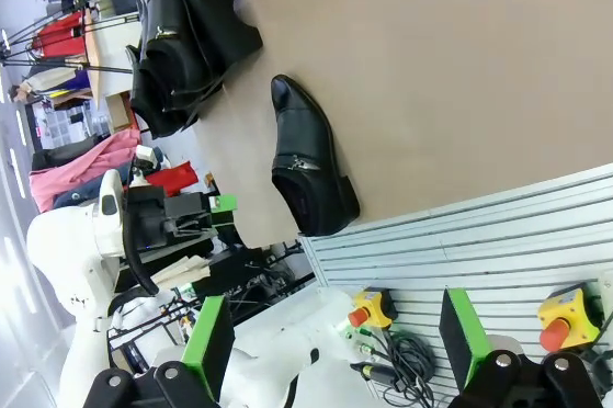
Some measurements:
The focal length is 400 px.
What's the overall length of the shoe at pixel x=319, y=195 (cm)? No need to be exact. 27 centimetres
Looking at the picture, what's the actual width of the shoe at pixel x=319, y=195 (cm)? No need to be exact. 10 centimetres
